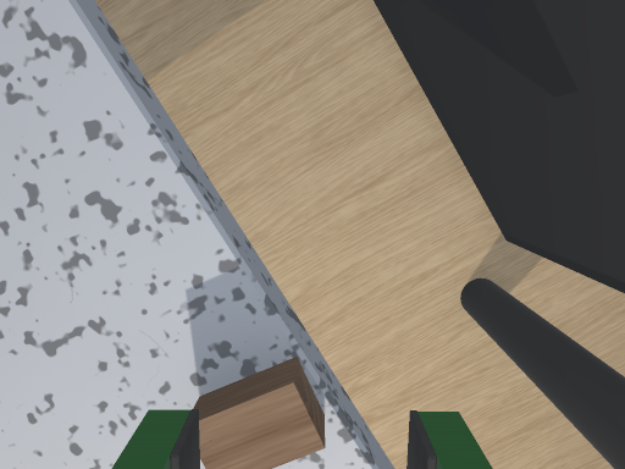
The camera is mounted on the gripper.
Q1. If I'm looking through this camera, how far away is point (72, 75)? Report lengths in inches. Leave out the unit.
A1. 6.9

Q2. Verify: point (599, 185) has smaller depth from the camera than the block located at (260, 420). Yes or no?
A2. No.

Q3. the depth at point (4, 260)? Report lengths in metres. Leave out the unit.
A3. 0.188

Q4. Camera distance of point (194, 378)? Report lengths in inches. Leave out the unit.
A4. 7.7

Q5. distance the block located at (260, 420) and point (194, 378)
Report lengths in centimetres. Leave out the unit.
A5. 3.9

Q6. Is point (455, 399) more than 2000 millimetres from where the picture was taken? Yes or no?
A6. No.

